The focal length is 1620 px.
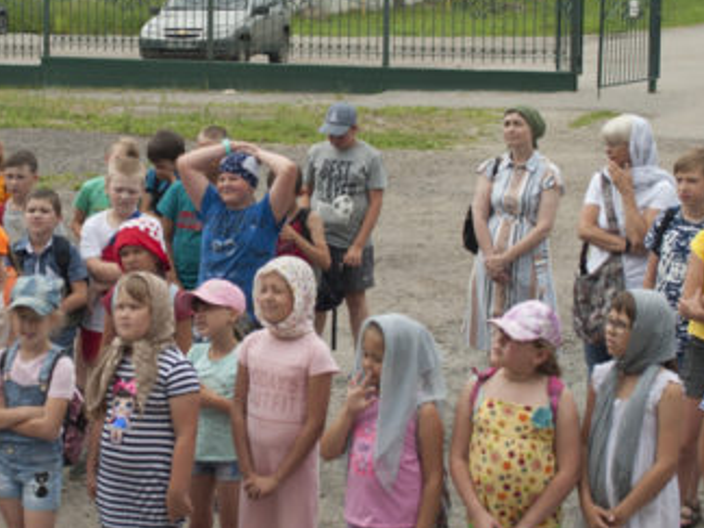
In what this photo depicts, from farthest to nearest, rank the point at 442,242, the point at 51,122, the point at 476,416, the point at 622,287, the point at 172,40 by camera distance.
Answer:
the point at 172,40, the point at 51,122, the point at 442,242, the point at 622,287, the point at 476,416

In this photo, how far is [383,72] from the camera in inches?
969

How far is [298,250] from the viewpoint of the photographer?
8857mm

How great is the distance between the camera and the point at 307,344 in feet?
20.5

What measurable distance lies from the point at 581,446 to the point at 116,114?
56.0ft

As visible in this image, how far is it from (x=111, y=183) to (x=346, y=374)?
2.09 metres

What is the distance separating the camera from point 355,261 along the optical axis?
9.19 meters

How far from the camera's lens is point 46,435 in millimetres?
6182

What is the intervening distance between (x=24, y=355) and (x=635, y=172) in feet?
11.0

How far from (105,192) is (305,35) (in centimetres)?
1684

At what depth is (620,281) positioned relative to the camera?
8123mm

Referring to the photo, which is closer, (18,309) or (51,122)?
(18,309)

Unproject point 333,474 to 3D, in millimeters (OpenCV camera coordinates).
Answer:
(-98, 1072, 8307)

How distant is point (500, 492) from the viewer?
5.58 m

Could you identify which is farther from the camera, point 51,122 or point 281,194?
point 51,122

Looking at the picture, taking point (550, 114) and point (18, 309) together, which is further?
point (550, 114)

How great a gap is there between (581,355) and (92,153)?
30.4 feet

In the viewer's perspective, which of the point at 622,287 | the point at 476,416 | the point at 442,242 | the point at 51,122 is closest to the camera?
the point at 476,416

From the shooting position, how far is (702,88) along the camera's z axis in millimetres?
24280

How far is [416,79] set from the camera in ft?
80.5

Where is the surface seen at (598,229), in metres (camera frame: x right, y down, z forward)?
(1.22, -0.18, 8.20)

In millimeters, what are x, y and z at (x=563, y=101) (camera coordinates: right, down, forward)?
(2934, -2273, 22777)

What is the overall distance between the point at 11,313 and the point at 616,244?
126 inches
